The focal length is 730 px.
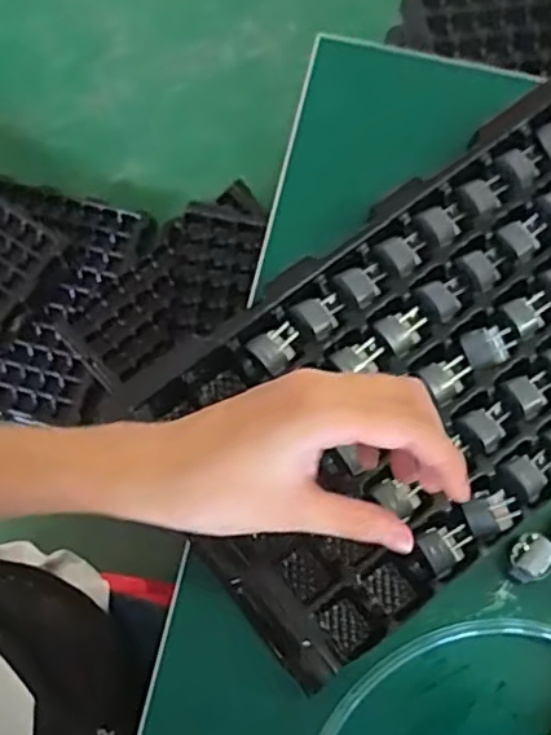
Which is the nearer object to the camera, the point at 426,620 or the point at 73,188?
the point at 426,620

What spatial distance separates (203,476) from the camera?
29.1 cm

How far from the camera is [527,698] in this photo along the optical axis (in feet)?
1.235

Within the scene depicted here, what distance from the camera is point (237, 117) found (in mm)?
1406

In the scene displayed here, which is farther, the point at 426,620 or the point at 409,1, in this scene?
the point at 409,1

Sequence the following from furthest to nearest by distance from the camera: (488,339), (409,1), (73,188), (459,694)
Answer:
1. (73,188)
2. (409,1)
3. (488,339)
4. (459,694)

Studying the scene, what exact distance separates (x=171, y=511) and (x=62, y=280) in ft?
3.435

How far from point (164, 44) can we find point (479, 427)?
1297 mm

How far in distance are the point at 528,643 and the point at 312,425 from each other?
205mm

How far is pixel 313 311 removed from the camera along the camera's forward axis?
1.453 feet

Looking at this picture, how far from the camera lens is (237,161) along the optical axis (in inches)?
53.62

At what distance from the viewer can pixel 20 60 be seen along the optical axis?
155.4cm

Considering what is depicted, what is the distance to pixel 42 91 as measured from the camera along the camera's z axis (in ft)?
4.968

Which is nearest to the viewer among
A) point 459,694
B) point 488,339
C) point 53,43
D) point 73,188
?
point 459,694

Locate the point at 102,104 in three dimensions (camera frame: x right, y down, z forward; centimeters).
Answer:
(-31.6, -47.1, 148.1)

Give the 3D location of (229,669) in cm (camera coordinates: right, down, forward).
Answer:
(-2.7, 17.7, 40.6)

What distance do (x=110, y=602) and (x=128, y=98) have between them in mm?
1168

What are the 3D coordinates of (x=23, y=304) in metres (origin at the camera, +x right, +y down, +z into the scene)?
(-0.404, -0.092, 1.236)

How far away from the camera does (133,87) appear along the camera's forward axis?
148.2 centimetres

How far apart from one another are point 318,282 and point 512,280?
115 millimetres

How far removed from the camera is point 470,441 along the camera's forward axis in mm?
409

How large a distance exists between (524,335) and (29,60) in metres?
1.390
